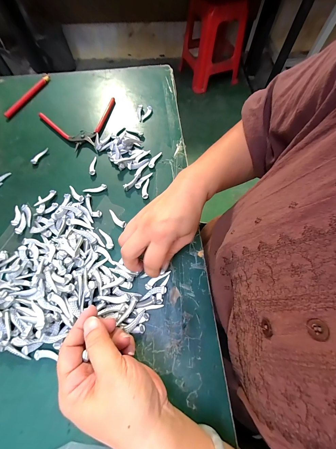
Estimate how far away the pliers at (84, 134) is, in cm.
39.0
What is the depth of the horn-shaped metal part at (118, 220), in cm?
30.3
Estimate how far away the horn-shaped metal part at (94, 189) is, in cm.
32.4
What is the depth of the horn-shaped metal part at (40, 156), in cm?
35.5
